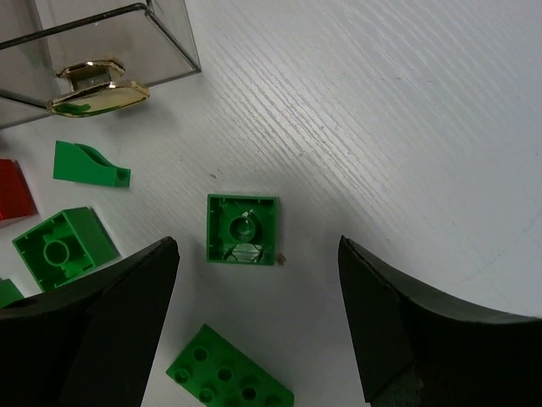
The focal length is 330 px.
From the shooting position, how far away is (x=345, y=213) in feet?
0.559

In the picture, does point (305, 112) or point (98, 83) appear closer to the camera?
point (98, 83)

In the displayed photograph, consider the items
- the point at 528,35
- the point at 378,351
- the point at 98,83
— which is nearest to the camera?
the point at 378,351

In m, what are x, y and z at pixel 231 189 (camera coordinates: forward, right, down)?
(0.173, -0.021, -0.010)

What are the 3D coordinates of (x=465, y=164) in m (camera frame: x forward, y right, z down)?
(0.165, 0.097, -0.022)

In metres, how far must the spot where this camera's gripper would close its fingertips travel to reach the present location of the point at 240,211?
0.018

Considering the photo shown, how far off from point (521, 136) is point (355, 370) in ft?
0.481

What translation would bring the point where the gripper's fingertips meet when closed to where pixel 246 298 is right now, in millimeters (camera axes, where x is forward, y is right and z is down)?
(29, -7, 32)

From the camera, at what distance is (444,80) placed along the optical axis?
16.2 cm

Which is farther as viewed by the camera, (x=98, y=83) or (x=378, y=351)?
(x=98, y=83)

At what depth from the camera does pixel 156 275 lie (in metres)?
0.123

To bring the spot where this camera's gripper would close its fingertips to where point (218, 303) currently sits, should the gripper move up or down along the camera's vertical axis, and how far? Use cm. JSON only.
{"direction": "down", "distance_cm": 3.5}

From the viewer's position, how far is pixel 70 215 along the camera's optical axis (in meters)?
0.159

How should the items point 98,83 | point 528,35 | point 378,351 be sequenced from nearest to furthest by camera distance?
point 378,351 < point 98,83 < point 528,35

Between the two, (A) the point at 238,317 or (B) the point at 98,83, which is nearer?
(B) the point at 98,83

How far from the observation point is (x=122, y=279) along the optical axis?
3.79 inches

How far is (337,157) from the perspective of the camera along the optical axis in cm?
16.8

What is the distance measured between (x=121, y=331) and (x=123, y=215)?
0.096 meters

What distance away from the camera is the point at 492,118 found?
16.2 cm

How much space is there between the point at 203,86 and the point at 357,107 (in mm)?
79

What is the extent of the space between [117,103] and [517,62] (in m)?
0.189

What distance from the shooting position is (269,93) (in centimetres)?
16.7

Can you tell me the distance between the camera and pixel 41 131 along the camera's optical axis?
17.6cm

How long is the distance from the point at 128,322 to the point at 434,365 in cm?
8.3

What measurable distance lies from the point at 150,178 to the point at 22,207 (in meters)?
0.068

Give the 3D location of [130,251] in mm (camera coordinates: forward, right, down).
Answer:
(179, -76, 23)

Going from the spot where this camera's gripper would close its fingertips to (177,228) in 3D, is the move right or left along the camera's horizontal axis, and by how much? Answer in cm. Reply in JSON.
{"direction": "left", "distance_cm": 4.4}
